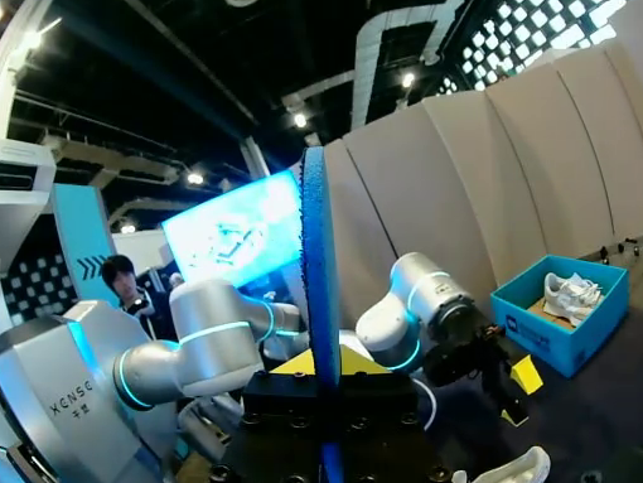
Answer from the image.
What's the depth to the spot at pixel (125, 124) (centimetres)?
339.4 centimetres
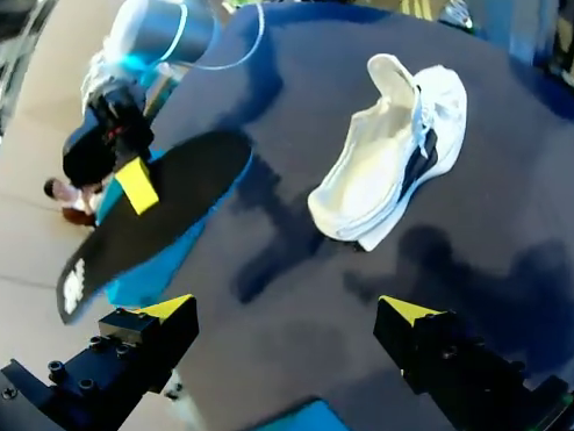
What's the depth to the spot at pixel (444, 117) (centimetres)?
23.7 centimetres
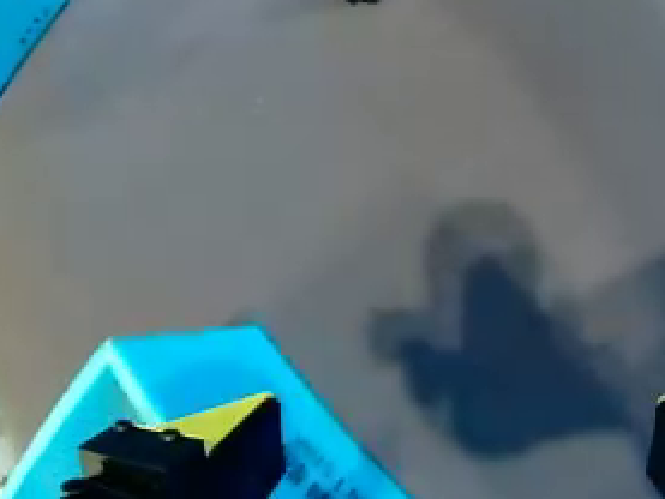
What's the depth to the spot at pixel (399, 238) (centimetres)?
31.5 centimetres
